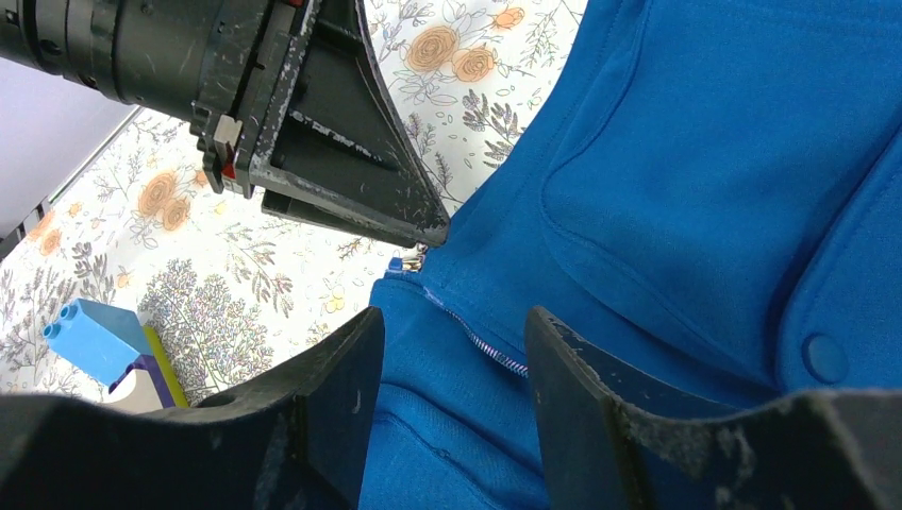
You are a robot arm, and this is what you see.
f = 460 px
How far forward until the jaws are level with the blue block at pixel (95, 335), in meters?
0.07
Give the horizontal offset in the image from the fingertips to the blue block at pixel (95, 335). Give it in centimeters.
left 23
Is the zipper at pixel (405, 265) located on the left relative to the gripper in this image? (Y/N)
Y.
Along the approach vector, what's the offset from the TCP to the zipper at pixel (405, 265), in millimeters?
82
